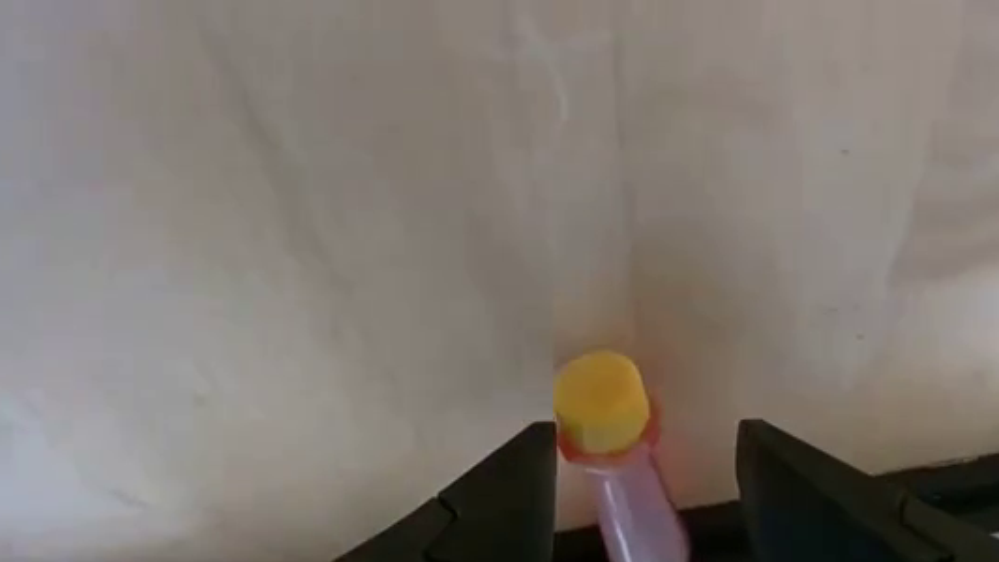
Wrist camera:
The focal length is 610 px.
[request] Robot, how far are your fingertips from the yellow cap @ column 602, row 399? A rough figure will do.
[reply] 1 cm
